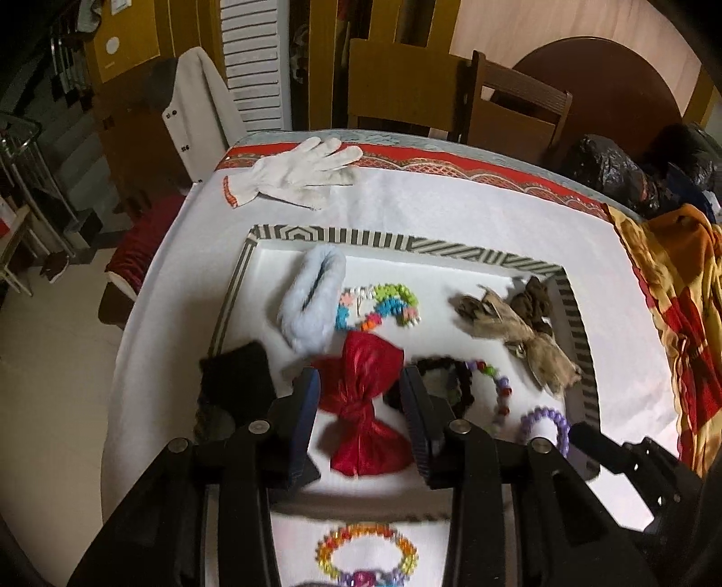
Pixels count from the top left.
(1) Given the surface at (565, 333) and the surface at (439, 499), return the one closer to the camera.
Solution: surface at (439, 499)
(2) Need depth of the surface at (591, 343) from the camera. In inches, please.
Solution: 9.7
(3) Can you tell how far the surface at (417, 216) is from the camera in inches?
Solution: 12.2
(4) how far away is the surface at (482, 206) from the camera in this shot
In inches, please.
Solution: 13.3
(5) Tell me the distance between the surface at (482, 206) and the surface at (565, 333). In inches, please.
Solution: 7.9
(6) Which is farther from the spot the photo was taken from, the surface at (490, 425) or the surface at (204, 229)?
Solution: surface at (204, 229)
